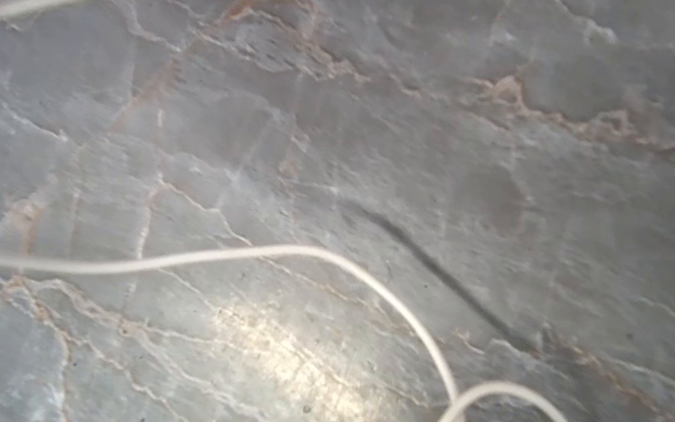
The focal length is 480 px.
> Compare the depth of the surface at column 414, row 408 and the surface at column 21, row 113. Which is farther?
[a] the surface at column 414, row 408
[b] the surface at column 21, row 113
b
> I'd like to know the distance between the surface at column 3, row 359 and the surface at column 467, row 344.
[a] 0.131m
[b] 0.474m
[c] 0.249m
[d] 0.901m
a
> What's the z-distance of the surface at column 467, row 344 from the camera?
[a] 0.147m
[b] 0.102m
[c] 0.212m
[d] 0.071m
b
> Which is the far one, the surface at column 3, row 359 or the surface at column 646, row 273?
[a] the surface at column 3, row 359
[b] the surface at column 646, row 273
a
